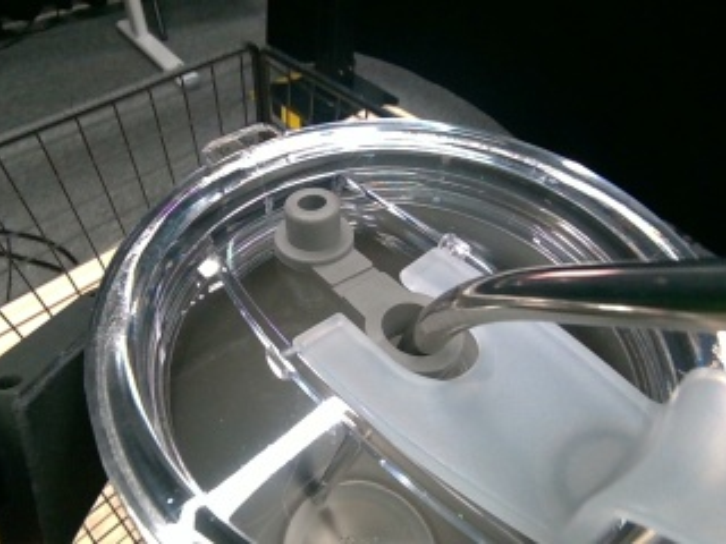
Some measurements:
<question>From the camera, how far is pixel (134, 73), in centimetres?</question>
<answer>157.4 centimetres</answer>
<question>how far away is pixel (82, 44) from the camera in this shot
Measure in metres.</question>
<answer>1.669 metres</answer>
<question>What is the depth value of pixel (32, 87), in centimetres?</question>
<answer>148.8 centimetres</answer>
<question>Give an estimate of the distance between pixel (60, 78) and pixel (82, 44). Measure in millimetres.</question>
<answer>224 millimetres</answer>
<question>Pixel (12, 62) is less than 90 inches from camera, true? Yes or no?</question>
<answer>yes</answer>
